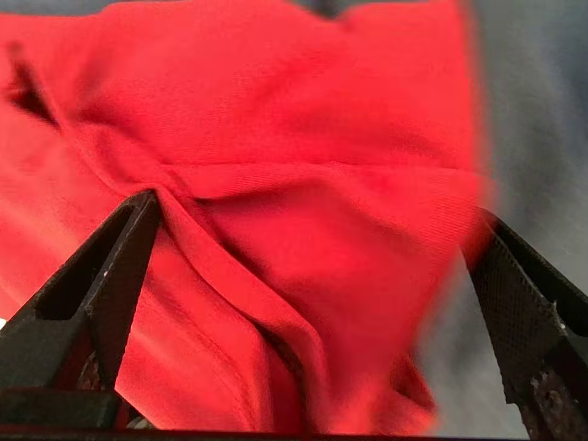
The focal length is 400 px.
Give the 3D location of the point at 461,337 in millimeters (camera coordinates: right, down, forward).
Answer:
(61, 43, 147)

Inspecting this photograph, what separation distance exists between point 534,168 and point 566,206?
0.015 meters

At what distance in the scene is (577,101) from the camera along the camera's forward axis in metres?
0.120

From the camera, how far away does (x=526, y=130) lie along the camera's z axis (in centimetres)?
12.7

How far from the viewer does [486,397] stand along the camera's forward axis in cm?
14.9

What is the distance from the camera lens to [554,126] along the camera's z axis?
0.123m

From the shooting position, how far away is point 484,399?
5.88 inches

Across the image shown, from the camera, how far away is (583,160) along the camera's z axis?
121mm

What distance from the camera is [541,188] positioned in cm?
12.7

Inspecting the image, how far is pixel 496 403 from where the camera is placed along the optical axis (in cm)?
14.8

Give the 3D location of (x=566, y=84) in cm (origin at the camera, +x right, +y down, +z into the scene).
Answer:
(8.1, -4.0, 12.1)

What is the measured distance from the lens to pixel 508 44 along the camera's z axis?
0.125m

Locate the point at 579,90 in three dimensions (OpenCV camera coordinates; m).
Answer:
(0.084, -0.038, 0.119)

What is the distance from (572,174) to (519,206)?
0.017m
